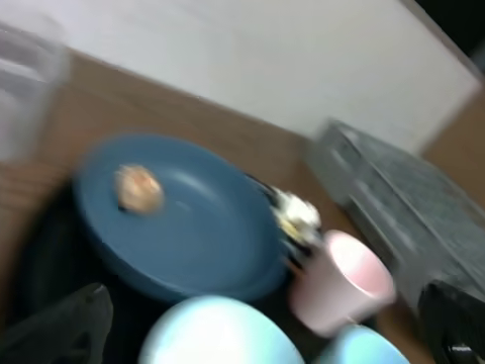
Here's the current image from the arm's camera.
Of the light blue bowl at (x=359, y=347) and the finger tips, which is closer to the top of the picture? The finger tips.
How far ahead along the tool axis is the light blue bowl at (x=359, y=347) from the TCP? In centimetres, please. Approximately 8.9 cm.
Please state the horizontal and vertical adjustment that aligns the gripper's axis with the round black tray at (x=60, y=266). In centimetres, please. 15.2 cm left, then 9.0 cm down.
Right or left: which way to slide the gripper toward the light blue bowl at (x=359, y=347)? Right.
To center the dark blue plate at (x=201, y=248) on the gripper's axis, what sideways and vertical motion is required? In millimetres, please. 66 mm left, then 135 mm down.
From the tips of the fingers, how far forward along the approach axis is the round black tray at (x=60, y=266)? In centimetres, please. Approximately 11.8 cm.
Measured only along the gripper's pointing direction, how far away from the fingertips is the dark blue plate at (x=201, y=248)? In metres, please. Approximately 0.200 m.
